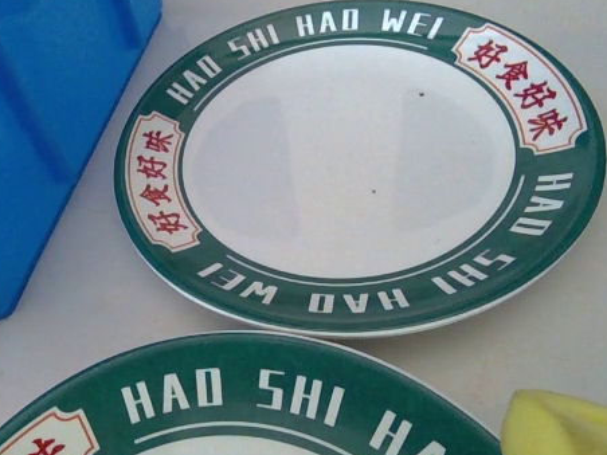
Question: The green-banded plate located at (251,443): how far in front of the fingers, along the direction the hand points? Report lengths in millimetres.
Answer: 38

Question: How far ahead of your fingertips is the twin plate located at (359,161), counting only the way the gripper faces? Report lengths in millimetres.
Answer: 132

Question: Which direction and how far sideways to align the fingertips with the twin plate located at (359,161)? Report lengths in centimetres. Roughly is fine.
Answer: right by 5

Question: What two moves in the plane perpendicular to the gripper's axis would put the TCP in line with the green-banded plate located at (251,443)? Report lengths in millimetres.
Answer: right by 3; down by 50

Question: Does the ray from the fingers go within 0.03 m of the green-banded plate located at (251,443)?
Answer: no

